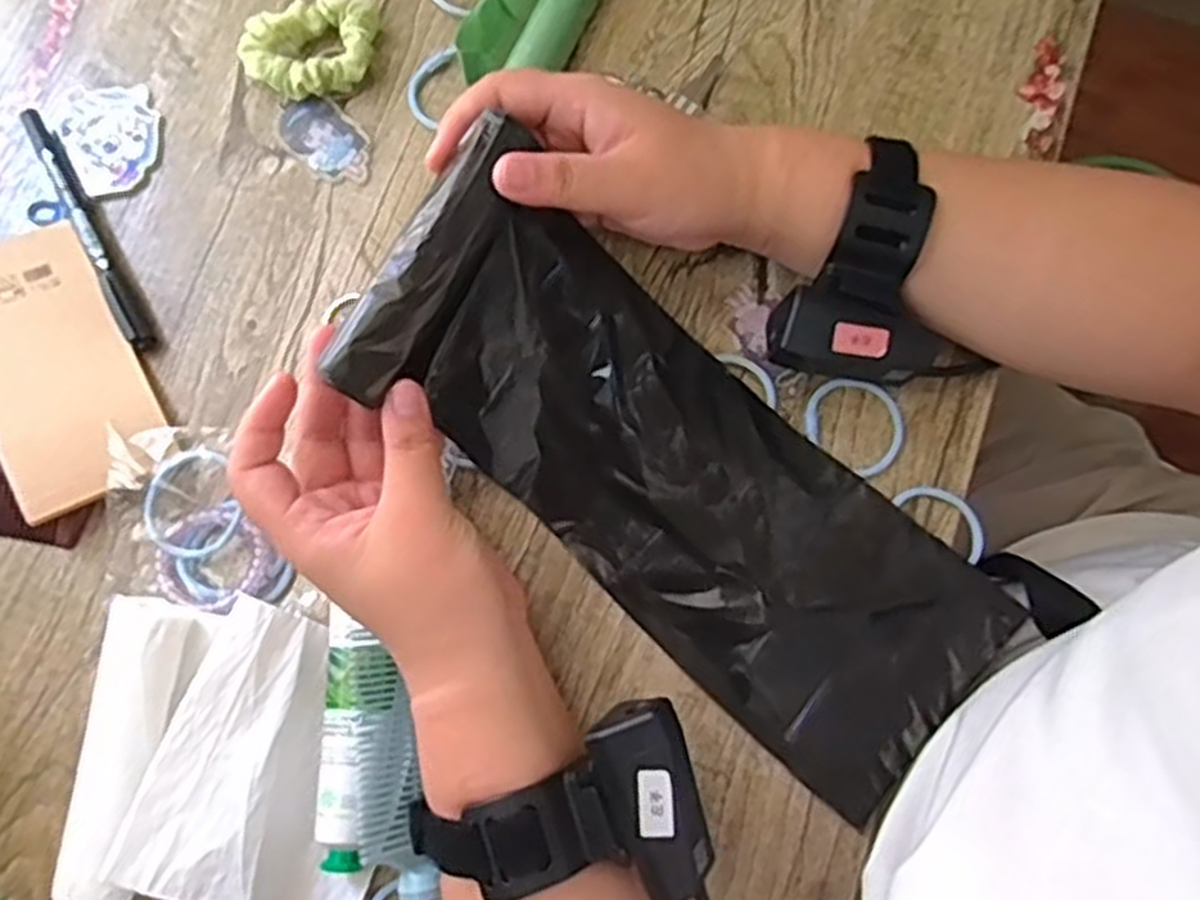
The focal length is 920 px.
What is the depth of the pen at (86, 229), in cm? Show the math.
Edges: (27, 108), (150, 350)
True size parallel to the image plane ≈ 13.3 cm
Size in the image = √((150 - 27)² + (350 - 108)²) = 271 px
Depth = focal length · true size / size in the image = 920 · 13.3 / 271 = 45.2 cm
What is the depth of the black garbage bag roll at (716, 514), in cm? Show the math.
Edges: (403, 228), (962, 701)
True size parallel to the image plane ≈ 32.3 cm
Size in the image = √((962 - 403)² + (701 - 228)²) = 732 px
Depth = focal length · true size / size in the image = 920 · 32.3 / 732 = 40.6 cm
